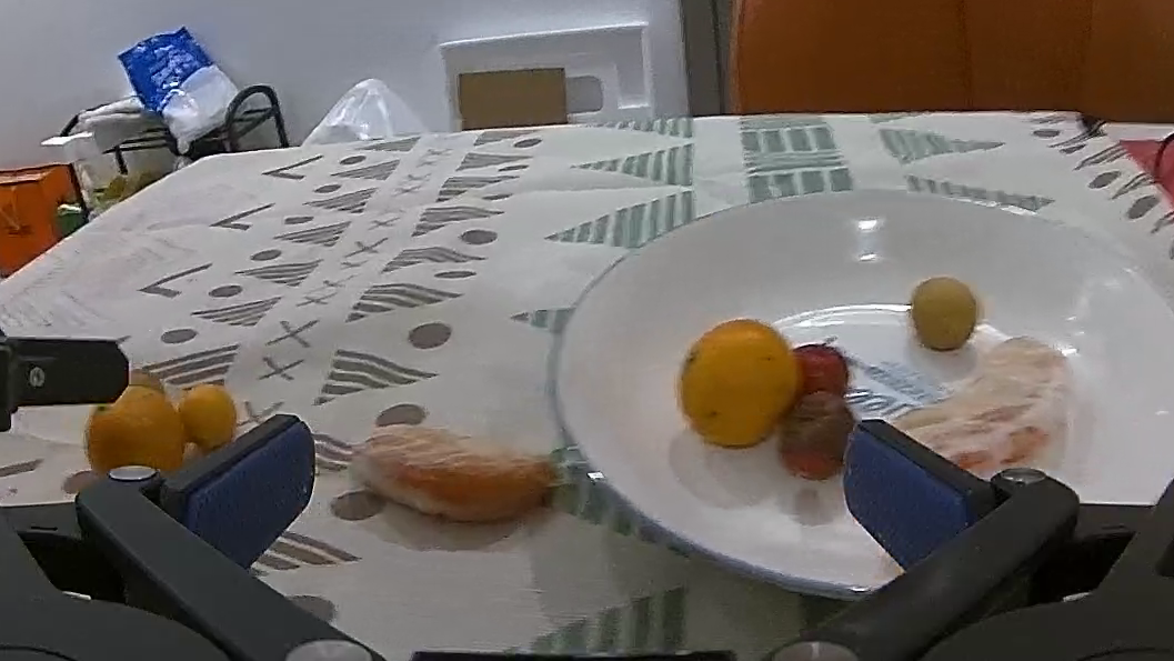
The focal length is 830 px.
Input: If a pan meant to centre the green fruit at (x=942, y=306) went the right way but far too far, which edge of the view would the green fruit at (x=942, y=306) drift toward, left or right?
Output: Left.
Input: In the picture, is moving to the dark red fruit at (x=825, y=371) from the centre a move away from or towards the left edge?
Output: Away from.
